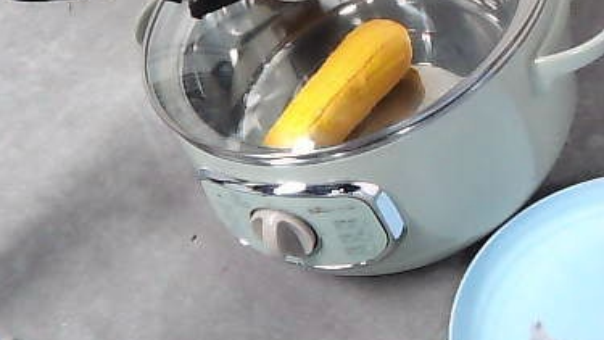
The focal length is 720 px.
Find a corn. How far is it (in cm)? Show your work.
Pixel: (369, 62)
Endpoints: (317, 71), (366, 115)
Span in pixels = sqrt((366 - 317)**2 + (115 - 71)**2) = 66 px
Physical span ~ 4.2 cm
Distance from the camera = focal length * physical span / span in pixels = 720 * 4.2 / 66 = 45.8 cm
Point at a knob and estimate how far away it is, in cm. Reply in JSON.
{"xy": [287, 234], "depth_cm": 40.0}
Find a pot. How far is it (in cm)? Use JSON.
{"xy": [419, 182], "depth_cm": 37.6}
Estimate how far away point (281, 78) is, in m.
0.528
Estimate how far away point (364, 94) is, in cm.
45.8
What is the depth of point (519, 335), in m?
0.407
